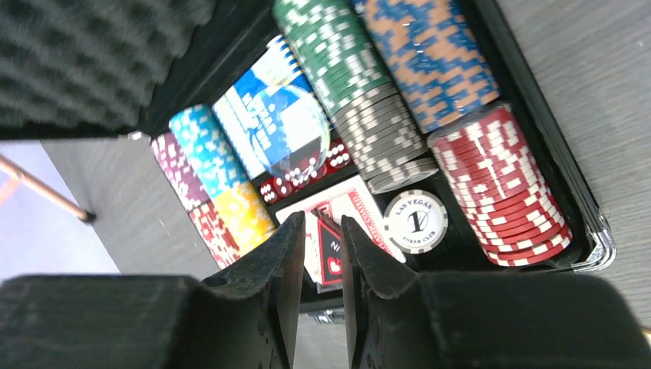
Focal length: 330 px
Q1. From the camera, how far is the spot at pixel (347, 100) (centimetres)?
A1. 17.2 cm.

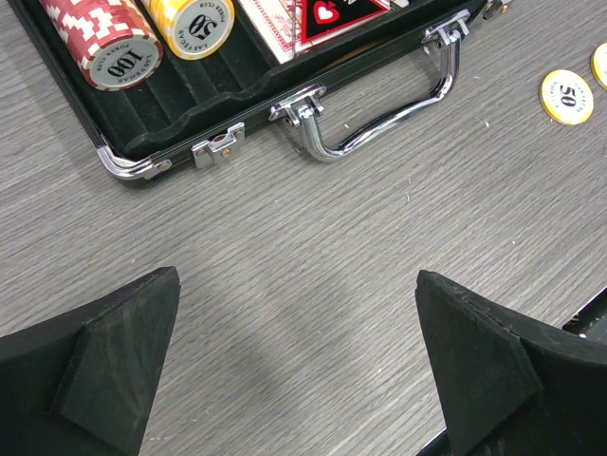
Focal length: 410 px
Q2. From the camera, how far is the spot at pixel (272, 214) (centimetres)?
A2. 22.7 cm.

